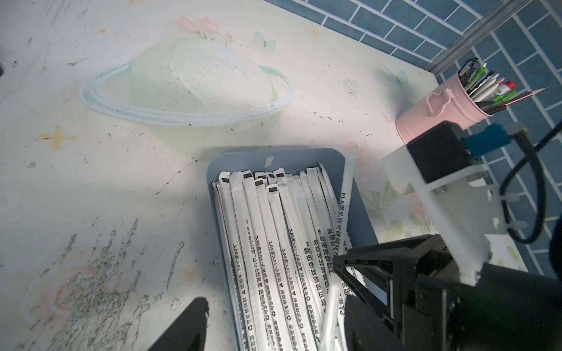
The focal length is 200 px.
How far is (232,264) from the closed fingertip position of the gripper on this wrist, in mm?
112

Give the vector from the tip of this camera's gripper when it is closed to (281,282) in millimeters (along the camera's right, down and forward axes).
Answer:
(7, 41, 109)

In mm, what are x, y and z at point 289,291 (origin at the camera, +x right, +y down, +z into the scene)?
(15, 104, 211)

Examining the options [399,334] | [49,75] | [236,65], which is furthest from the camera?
[236,65]

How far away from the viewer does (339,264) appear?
0.187m

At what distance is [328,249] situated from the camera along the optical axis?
0.244m

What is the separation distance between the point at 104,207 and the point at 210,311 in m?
0.133

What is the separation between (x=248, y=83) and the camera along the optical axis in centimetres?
29.8

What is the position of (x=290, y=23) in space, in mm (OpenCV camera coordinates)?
(32, -311, 398)

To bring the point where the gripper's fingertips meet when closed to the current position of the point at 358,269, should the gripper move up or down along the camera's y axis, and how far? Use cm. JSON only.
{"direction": "down", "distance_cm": 2.1}

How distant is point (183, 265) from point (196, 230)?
3.2cm

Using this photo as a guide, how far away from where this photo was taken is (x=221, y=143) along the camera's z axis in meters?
0.247

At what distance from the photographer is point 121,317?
0.161 meters

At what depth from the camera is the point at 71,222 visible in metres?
0.169

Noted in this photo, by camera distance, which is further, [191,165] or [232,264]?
[191,165]

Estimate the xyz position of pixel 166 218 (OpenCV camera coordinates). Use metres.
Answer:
(-0.108, 0.029, 0.197)

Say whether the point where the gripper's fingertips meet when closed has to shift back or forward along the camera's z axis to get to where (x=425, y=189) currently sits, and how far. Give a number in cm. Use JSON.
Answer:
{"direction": "forward", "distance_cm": 2.5}

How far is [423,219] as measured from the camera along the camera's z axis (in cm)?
35.5

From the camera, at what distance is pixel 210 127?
248 mm

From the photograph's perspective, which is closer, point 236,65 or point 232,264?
point 232,264

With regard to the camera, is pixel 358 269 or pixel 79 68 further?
pixel 79 68

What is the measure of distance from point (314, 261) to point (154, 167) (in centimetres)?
20.3

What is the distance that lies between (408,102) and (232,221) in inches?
20.43

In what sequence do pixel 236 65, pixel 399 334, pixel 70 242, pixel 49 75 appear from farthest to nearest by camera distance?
pixel 236 65
pixel 49 75
pixel 70 242
pixel 399 334

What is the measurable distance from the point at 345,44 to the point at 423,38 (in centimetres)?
27.6

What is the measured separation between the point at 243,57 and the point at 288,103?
0.099 metres

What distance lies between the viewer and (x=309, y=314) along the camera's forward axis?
8.20 inches
